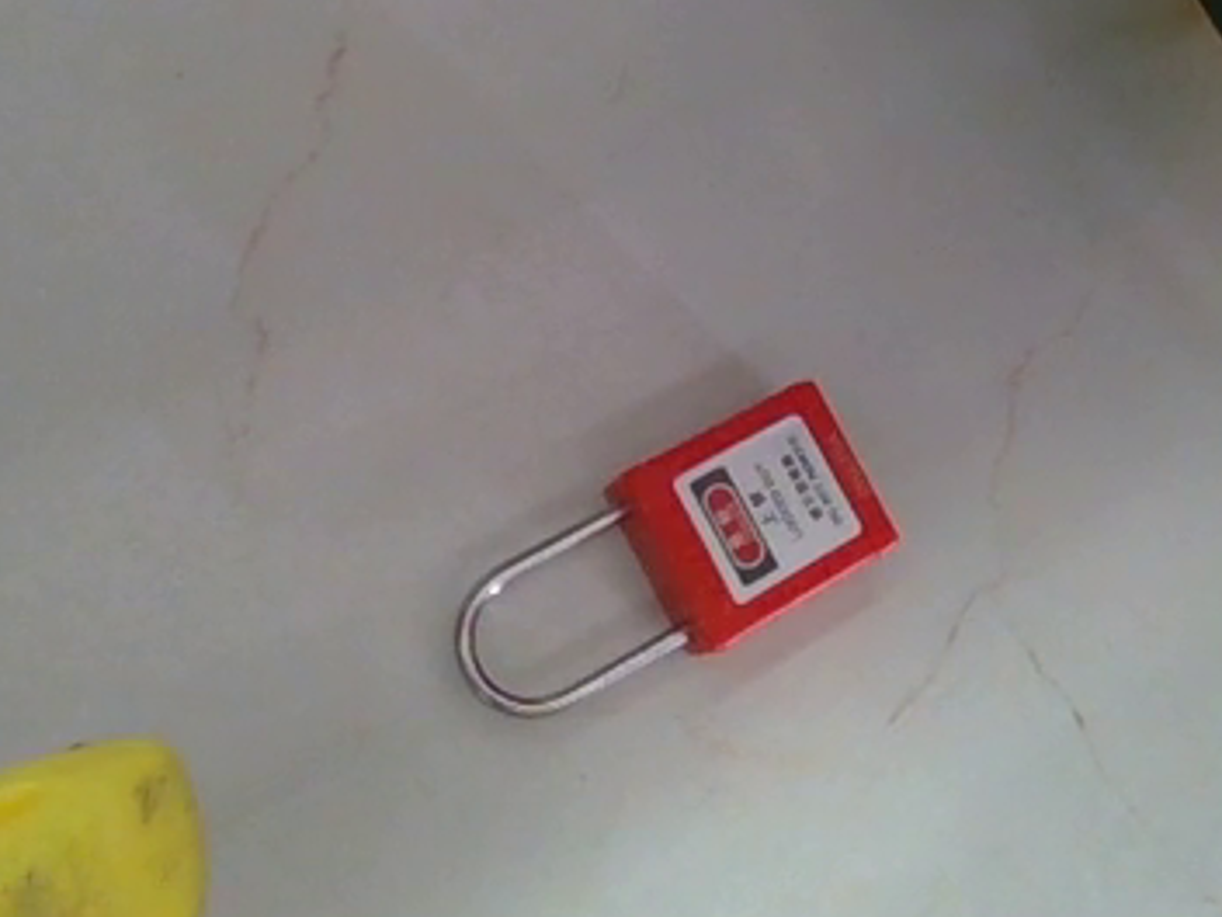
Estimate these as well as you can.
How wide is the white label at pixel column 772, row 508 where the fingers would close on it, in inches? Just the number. 1.2
